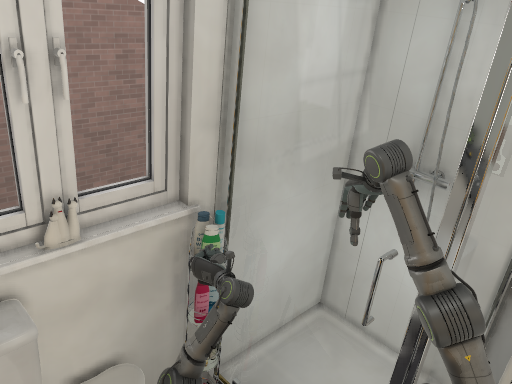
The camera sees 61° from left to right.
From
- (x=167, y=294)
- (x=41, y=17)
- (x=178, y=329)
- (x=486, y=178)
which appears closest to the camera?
(x=486, y=178)

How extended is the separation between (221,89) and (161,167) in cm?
33.1

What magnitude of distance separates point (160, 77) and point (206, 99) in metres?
0.163

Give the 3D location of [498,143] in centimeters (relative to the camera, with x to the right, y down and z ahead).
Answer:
(50.7, -10.1, 91.1)

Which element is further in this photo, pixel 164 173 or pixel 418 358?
pixel 164 173

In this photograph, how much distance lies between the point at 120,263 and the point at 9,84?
63.6cm

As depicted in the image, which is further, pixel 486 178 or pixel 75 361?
pixel 75 361

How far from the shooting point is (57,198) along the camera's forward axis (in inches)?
49.12

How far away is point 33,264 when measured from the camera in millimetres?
1188

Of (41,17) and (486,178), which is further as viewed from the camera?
(41,17)

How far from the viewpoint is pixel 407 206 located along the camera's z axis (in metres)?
0.859

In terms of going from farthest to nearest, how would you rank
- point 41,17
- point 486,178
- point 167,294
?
point 167,294
point 41,17
point 486,178

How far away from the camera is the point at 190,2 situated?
1278mm

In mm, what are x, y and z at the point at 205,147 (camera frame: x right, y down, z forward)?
(-174, -153, 1499)

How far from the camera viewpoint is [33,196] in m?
1.205

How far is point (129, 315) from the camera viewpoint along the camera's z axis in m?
1.543

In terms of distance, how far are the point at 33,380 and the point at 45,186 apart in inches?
20.31

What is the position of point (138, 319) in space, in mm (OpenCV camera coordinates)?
(-426, 463, 1582)

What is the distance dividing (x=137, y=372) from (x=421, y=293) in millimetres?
1077

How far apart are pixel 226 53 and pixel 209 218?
603mm

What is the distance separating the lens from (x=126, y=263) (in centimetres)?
144.5

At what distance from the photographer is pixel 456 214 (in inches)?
39.46

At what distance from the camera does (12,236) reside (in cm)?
119.7
